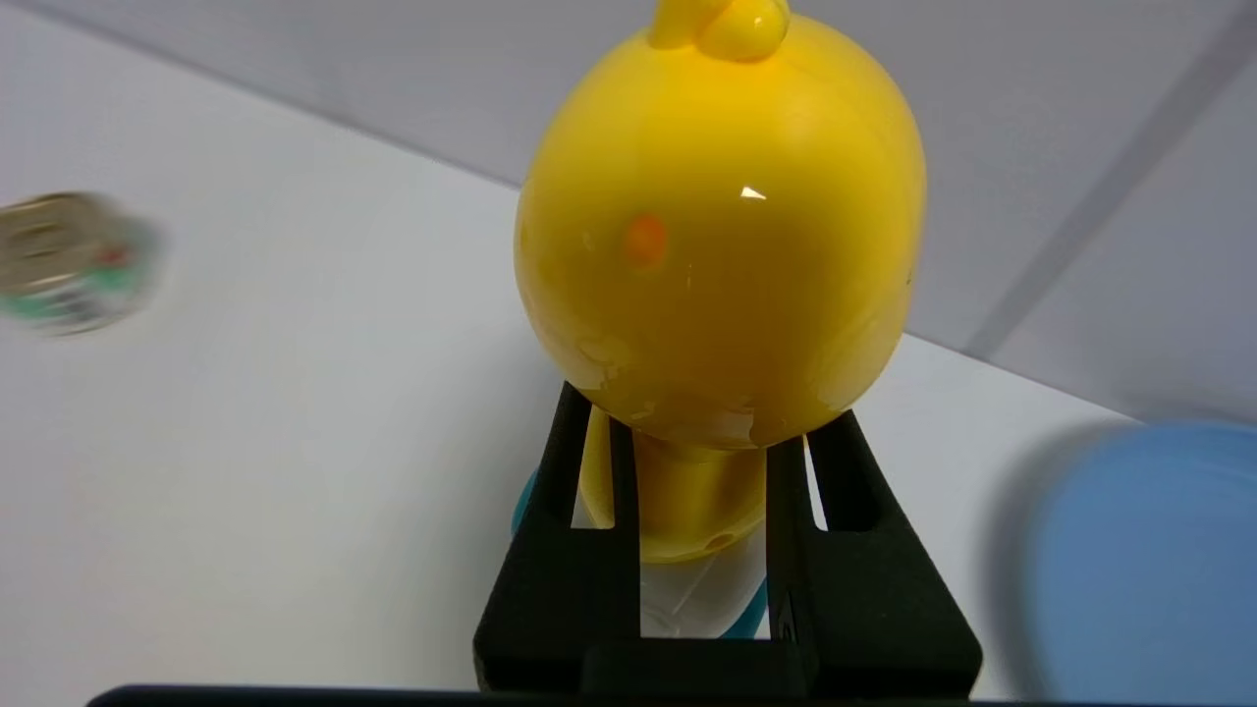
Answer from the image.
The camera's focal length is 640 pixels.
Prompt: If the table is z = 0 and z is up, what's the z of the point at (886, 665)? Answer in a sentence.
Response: The point at (886, 665) is 19.6 cm above the table.

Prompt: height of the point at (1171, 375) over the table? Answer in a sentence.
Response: The point at (1171, 375) is 3.8 cm above the table.

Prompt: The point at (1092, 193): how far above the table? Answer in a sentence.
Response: Relative to the table, the height of the point at (1092, 193) is 11.3 cm.

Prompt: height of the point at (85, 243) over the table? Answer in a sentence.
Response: The point at (85, 243) is 3.7 cm above the table.

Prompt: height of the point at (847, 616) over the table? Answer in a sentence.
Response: Relative to the table, the height of the point at (847, 616) is 19.4 cm.

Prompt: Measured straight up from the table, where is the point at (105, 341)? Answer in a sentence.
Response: Relative to the table, the height of the point at (105, 341) is 0.0 cm.

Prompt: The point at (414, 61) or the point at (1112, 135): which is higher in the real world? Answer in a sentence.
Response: The one that's higher is the point at (1112, 135).

